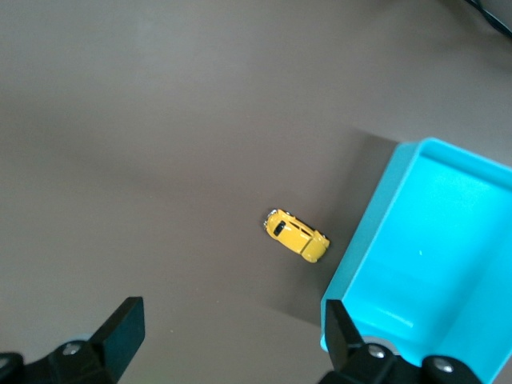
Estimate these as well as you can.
Is the yellow beetle car at a distance of less than 70cm from the tips of the gripper fingers?
(1) No
(2) Yes
-> 2
